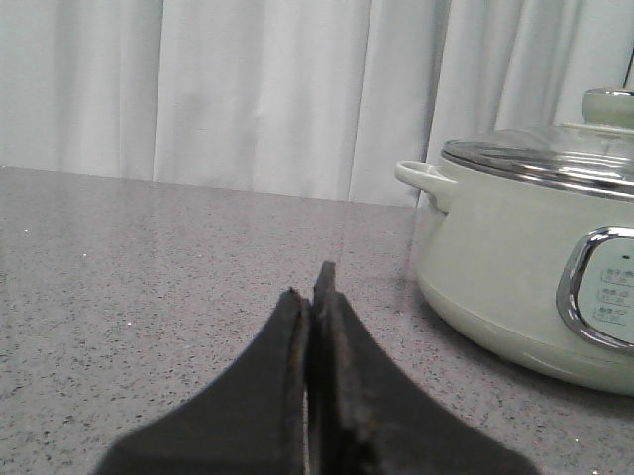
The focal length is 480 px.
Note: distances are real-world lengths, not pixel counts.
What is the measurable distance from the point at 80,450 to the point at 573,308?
0.27 m

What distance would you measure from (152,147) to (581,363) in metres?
0.67

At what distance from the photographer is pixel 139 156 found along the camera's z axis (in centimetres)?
78.0

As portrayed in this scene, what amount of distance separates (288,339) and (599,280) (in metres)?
0.25

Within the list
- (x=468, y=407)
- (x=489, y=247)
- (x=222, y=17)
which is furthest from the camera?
(x=222, y=17)

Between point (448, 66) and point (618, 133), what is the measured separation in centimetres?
41.8

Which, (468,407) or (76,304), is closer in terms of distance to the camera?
(468,407)

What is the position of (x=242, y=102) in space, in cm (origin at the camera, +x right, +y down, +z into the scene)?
(-11.8, -17.7, 75.8)

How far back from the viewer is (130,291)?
0.40 m

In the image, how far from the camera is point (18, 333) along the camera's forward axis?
1.053 ft

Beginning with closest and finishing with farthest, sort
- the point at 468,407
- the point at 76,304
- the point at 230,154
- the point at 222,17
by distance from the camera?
1. the point at 468,407
2. the point at 76,304
3. the point at 222,17
4. the point at 230,154

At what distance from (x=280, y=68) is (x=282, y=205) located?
0.21 meters

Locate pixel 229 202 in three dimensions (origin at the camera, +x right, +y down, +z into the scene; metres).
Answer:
(-0.131, -0.020, 0.716)

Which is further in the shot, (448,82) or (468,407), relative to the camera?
(448,82)

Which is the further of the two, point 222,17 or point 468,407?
point 222,17

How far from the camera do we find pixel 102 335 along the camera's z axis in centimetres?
32.7

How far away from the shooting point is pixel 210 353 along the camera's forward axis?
12.52 inches

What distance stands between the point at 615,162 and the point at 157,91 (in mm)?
639

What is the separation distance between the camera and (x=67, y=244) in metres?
0.49

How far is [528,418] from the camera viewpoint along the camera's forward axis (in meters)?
0.28

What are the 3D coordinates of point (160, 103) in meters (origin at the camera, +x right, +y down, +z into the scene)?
(-0.242, -0.173, 0.753)

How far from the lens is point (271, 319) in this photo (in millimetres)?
108

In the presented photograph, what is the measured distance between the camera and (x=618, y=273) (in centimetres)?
27.3
